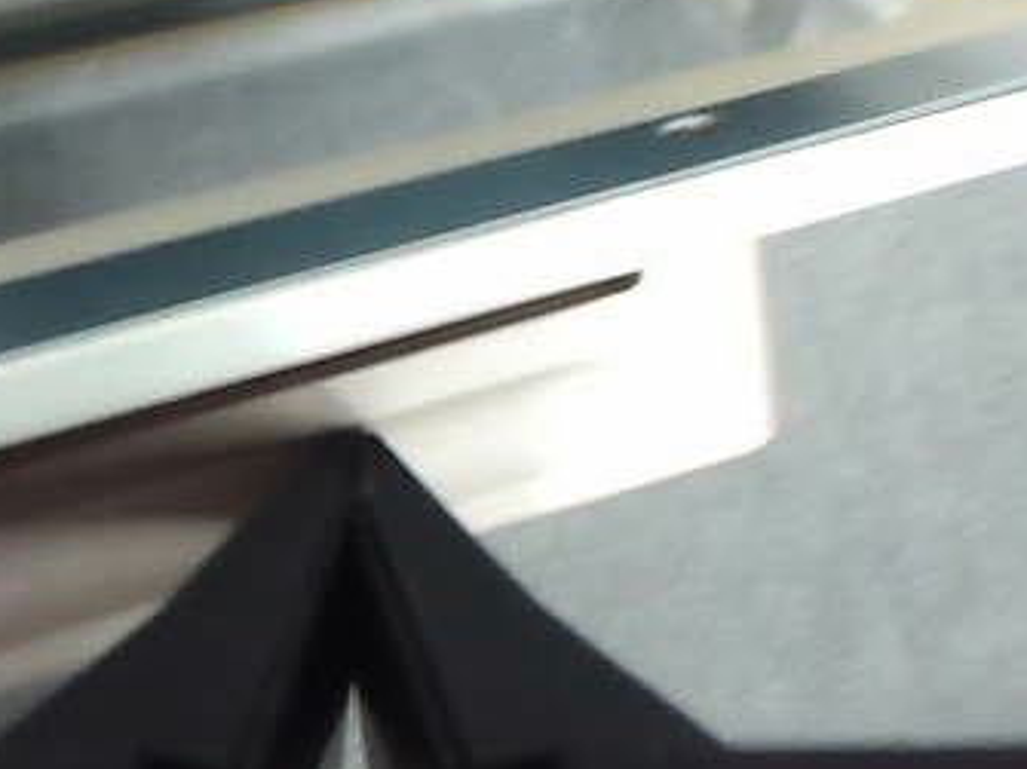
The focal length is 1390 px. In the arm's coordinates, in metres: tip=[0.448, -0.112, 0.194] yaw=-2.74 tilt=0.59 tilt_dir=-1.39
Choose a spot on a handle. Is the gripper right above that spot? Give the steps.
Handle: pixel (114, 571)
Where the gripper would land: (233, 515)
Offset right in the image ~ -0.022 m
Offset up in the image ~ -0.004 m
Image right, in the arm's axes = (cos(yaw), sin(yaw)) = (cos(-2.74), sin(-2.74)) = (-0.920, -0.391)
Image up, in the arm's axes = (-sin(yaw), cos(yaw)) = (0.391, -0.920)
Move = offset right * image right + offset up * image up = -0.022 * (-0.920, -0.391) + (-0.004) * (0.391, -0.920) = (0.019, 0.012) m
Target = tip + move = (0.448, -0.112) + (0.019, 0.012) = (0.467, -0.100) m
Distance to move = sqrt(0.019**2 + 0.012**2) = 0.022 m
Lined up (within 0.02 m)? 0.022 >= 0.02, so no
